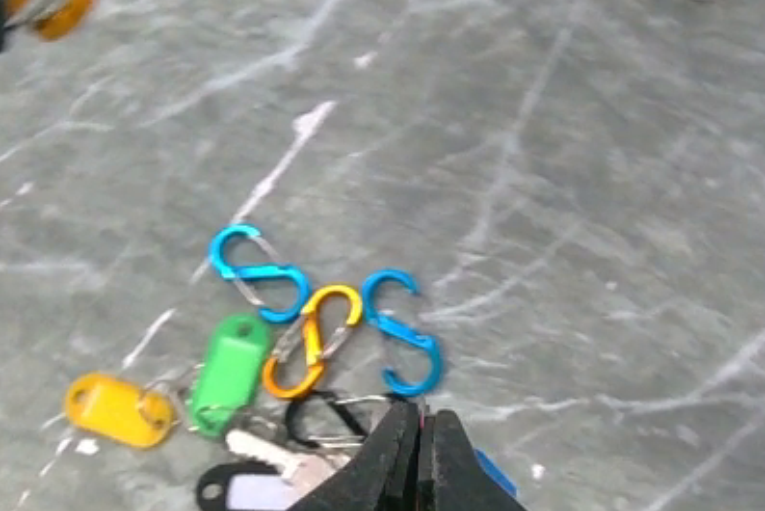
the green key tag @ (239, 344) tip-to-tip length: 2.0 inches
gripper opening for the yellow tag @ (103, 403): 0.9 inches
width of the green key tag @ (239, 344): 0.9 inches
